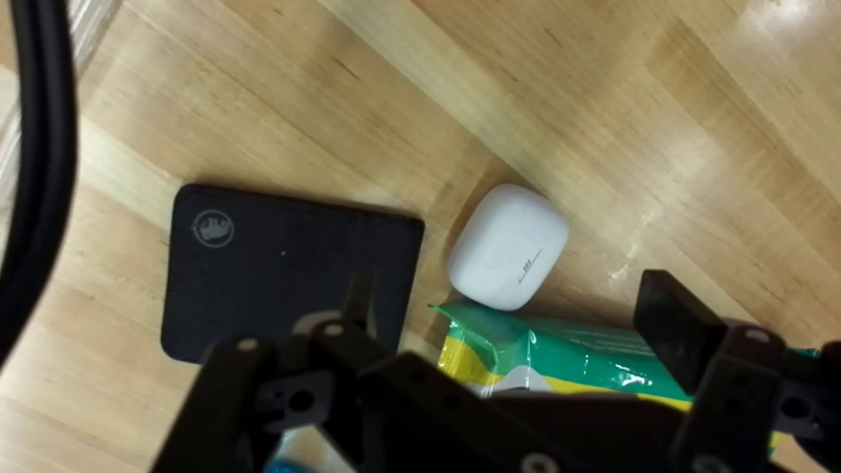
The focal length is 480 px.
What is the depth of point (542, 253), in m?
0.233
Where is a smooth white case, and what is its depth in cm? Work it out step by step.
Position in the image: (512, 240)
Edge pixels: (474, 300), (540, 196)
Span in the image = sqrt((540 - 474)^2 + (300 - 196)^2) = 123 px
Physical span ≈ 6.1 cm
Distance = focal length * physical span / span in the image = 480 * 6.1 / 123 = 23.8 cm
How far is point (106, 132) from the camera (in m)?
0.220
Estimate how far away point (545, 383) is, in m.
0.239
